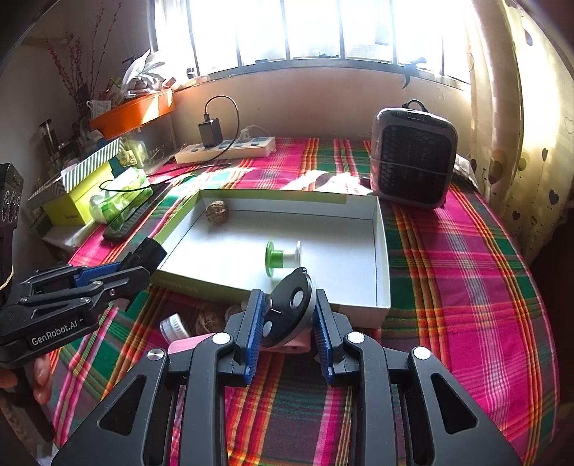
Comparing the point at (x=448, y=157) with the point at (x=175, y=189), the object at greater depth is the point at (x=175, y=189).
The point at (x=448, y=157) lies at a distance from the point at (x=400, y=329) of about 21.1 cm.
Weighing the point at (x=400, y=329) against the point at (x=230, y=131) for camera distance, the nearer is the point at (x=400, y=329).
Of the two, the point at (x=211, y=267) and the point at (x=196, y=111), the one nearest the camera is the point at (x=211, y=267).
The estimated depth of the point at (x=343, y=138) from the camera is 53.5 cm.
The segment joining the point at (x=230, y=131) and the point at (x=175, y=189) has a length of 30.5 cm.
